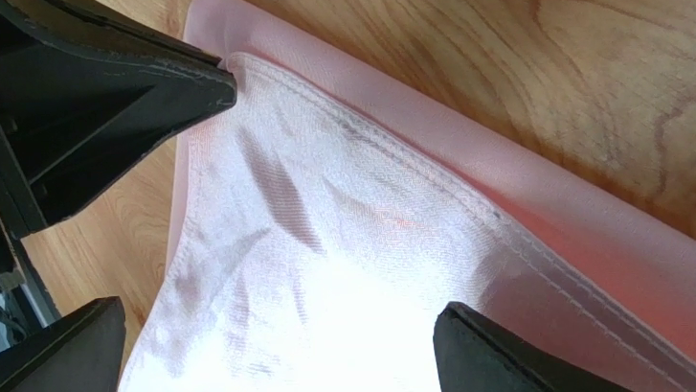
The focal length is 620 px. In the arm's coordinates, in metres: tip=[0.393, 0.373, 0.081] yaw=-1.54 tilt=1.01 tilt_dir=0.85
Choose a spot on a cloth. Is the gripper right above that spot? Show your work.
Cloth: at (365, 213)
Where the gripper would land: (418, 263)
Offset right in the image: about -0.021 m
Offset up in the image: about 0.012 m
Image right, in the arm's axes = (cos(yaw), sin(yaw)) = (cos(-1.54), sin(-1.54)) = (0.031, -1.000)
Image up, in the arm's axes = (-sin(yaw), cos(yaw)) = (1.000, 0.031)
Move = offset right * image right + offset up * image up = -0.021 * (0.031, -1.000) + 0.012 * (1.000, 0.031) = (0.011, 0.021) m
New position = tip + move = (0.393, 0.373) + (0.011, 0.021) = (0.404, 0.394) m
Distance to move = sqrt(0.011^2 + 0.021^2) = 0.024 m
Lined up (within 0.02 m)? 0.024 >= 0.02, so no
